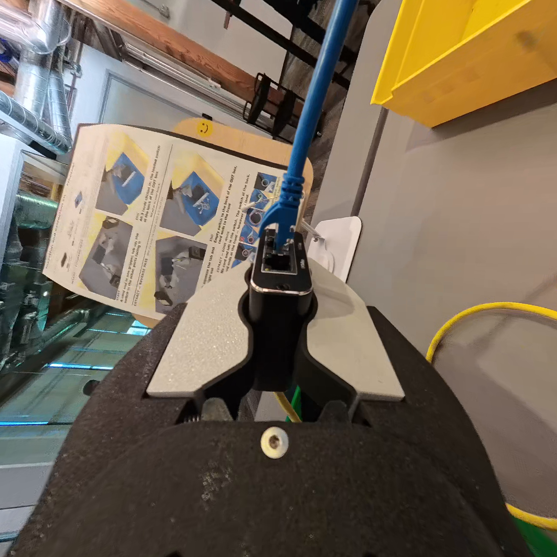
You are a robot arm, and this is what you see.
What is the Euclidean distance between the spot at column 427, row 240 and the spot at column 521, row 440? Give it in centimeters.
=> 21.5
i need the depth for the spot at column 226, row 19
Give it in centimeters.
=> 193.7
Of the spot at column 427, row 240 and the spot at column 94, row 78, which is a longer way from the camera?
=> spot at column 94, row 78
